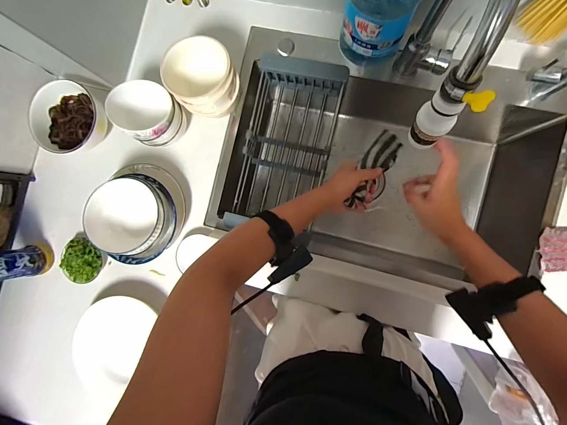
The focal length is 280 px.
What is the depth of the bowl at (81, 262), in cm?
62.0
